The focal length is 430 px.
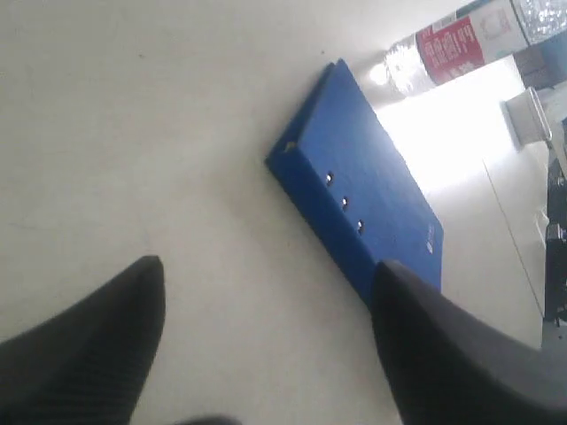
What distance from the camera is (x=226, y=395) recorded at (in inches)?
7.11

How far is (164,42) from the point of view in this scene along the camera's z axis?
0.216 meters

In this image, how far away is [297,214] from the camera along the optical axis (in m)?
0.256

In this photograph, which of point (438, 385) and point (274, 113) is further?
point (274, 113)

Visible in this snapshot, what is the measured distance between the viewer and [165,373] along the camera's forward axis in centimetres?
16.3

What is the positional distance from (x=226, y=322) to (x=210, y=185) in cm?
6.4

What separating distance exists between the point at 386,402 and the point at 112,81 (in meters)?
0.238

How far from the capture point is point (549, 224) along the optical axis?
1093 millimetres

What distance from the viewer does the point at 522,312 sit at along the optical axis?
618 millimetres

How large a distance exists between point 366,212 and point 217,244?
0.113 m

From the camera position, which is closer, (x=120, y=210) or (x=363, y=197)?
(x=120, y=210)

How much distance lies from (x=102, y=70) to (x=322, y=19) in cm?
23.4

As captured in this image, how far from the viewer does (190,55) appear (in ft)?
0.743

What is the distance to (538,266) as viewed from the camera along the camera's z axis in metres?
0.821

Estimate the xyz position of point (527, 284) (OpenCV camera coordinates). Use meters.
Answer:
(0.389, 0.145, 0.697)

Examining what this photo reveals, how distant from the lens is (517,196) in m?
0.869

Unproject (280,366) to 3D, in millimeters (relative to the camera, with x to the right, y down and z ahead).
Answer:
(-1, 83, 209)

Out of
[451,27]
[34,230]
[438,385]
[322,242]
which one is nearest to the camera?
[438,385]

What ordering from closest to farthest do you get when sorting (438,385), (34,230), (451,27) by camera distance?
1. (438,385)
2. (34,230)
3. (451,27)

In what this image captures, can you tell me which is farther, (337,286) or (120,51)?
(337,286)

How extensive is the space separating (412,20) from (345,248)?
43.7cm

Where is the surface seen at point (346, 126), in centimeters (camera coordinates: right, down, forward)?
(4.4, -4.5, 29.7)

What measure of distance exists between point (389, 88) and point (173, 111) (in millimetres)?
301
